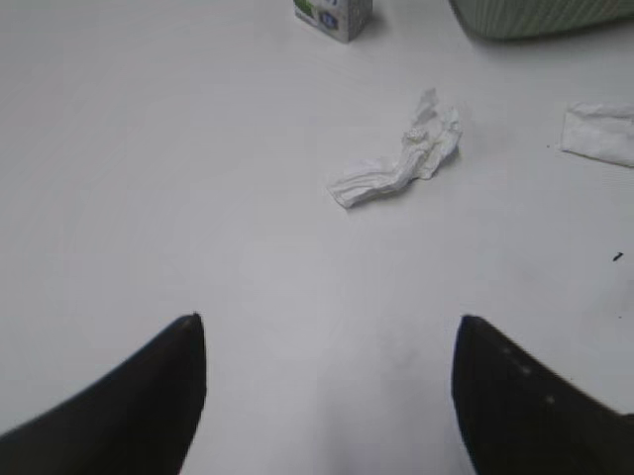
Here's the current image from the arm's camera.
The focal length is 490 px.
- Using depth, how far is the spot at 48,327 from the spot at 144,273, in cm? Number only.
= 7.3
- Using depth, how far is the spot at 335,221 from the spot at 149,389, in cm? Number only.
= 28.5
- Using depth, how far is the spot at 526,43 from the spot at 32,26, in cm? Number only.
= 44.1
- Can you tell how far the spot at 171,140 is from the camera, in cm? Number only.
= 39.9
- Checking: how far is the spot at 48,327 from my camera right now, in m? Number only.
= 0.344
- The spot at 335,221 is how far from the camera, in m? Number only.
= 0.367
